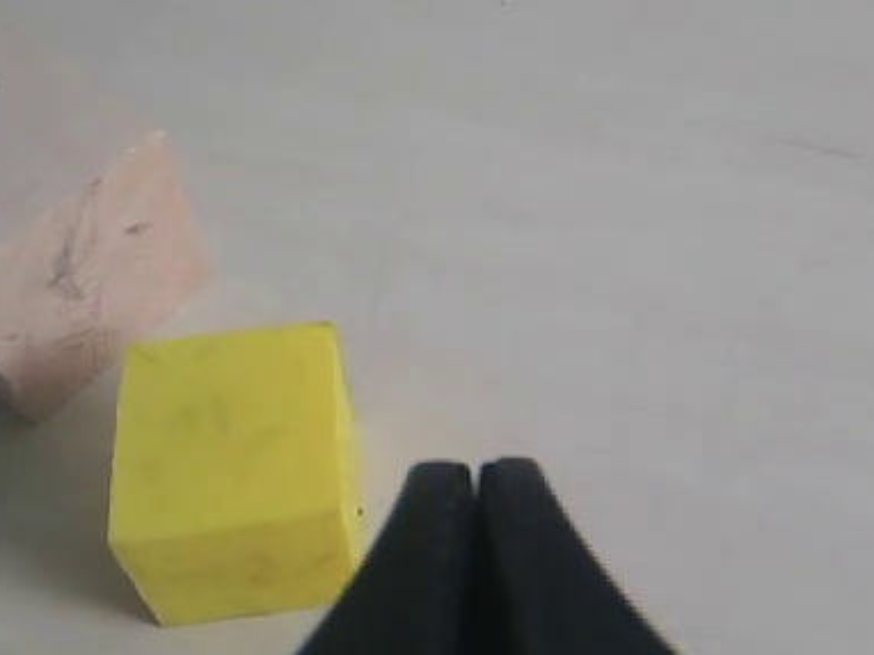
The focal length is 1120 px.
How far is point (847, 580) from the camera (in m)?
0.33
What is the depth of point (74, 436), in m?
0.37
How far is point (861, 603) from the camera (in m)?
0.33
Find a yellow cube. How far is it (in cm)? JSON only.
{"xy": [232, 498], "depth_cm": 29.1}
